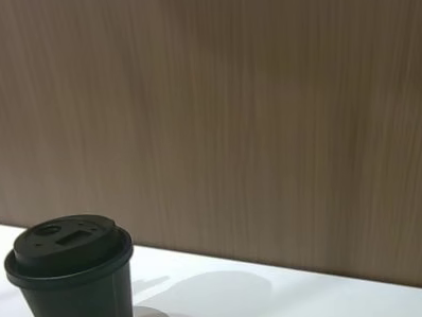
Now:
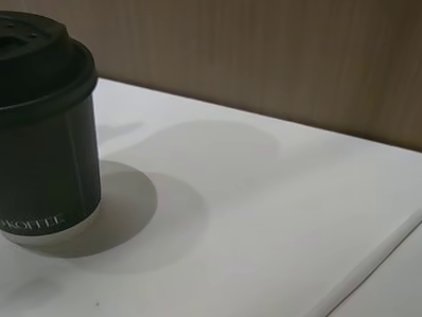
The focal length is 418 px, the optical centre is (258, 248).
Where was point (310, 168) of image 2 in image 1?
[296, 301]
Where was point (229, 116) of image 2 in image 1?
[234, 266]
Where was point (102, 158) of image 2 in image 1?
[135, 304]
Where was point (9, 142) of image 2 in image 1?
[75, 295]
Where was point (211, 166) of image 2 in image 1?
[218, 306]
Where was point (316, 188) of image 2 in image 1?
[300, 316]
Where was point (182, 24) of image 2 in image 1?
[197, 205]
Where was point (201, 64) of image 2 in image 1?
[212, 230]
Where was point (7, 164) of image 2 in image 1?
[72, 310]
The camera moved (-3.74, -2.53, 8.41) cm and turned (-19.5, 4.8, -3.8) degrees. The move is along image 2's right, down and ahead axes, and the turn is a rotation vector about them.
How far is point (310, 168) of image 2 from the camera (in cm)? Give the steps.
Same point in image 1: (296, 301)
Lens distortion: small
With the camera's turn undone = (296, 301) rotated by (19.5, -4.8, 3.8) degrees = (262, 158)
Disparity in x = 262 − 310 = -48 px
Pixels from centre = 262 − 258 = 4 px
Depth = (focal length × move right − pixels from centre × move ahead) ÷ disparity = (418 × (-3.74) − 4 × 8.41) ÷ (-48) = (-1563.32 − 33.64) ÷ (-48) = -1596.96 ÷ (-48) = 33.3 cm
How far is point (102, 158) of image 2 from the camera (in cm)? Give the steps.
Same point in image 1: (135, 304)
Lens distortion: small
With the camera's turn undone = (135, 304) rotated by (19.5, -4.8, 3.8) degrees = (94, 150)
Disparity in x = 94 − 102 = -8 px, too small to triangulate
Depth by eye ≈ 32.0 cm
